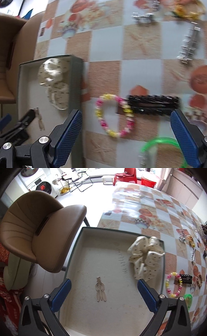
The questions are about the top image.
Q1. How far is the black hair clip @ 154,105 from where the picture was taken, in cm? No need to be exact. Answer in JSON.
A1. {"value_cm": 19}

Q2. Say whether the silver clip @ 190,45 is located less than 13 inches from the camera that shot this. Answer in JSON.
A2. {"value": true}

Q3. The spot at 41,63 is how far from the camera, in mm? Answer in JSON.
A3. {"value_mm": 308}

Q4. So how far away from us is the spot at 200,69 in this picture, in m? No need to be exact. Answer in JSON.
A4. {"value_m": 0.16}

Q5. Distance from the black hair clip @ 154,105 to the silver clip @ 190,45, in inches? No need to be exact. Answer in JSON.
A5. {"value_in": 4}

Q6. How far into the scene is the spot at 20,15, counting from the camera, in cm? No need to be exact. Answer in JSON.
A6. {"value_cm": 174}

